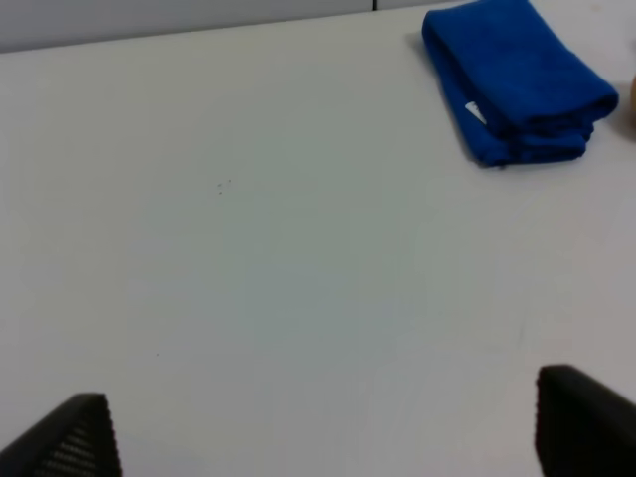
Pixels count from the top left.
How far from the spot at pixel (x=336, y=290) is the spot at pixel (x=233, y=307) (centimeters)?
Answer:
6.0 centimeters
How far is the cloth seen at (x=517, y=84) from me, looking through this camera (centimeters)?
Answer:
43.1 centimeters
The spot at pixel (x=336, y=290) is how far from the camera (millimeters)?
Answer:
347 millimeters
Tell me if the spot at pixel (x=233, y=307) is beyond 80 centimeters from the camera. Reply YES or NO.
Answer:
NO
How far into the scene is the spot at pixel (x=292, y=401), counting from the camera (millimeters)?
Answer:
303 millimeters
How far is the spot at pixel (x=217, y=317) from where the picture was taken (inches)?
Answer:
13.4 inches
